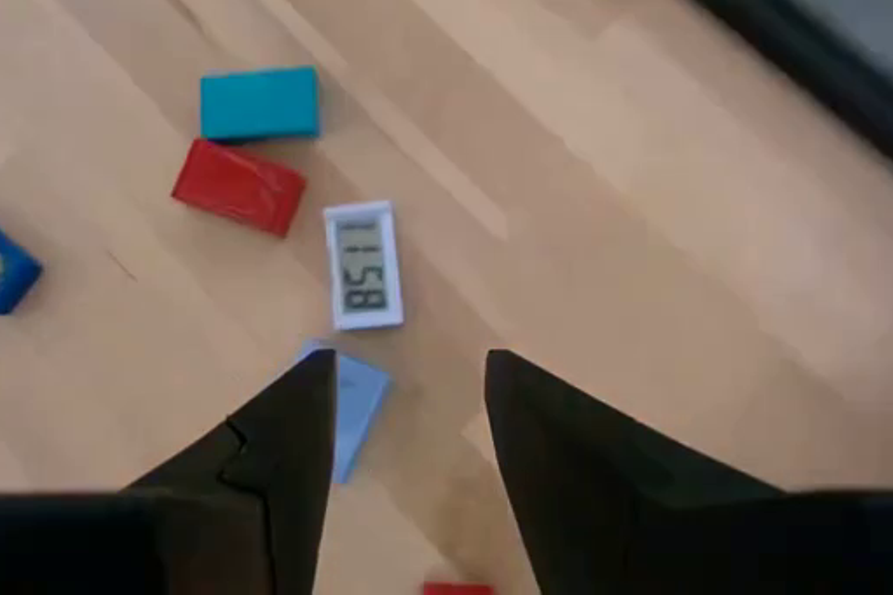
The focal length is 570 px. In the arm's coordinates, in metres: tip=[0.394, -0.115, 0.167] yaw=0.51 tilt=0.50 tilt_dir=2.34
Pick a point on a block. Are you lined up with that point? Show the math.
Block: at (257, 103)
Spot straight below the gripper: (437, 356)
Error right in the picture ≈ -0.092 m
Error up in the picture ≈ 0.131 m
Picture right, in the arm's axes = (cos(yaw), sin(yaw)) = (cos(0.51), sin(0.51)) = (0.873, 0.488)
Picture up, in the arm's axes = (-sin(yaw), cos(yaw)) = (-0.488, 0.873)
Move = error right * picture right + error up * picture up = -0.092 * (0.873, 0.488) + 0.131 * (-0.488, 0.873) = (-0.144, 0.069) m
New position = tip + move = (0.394, -0.115) + (-0.144, 0.069) = (0.250, -0.046) m
Distance to move = sqrt((-0.144)^2 + 0.069^2) = 0.160 m
Lined up (within 0.02 m)? 0.160 >= 0.02, so no
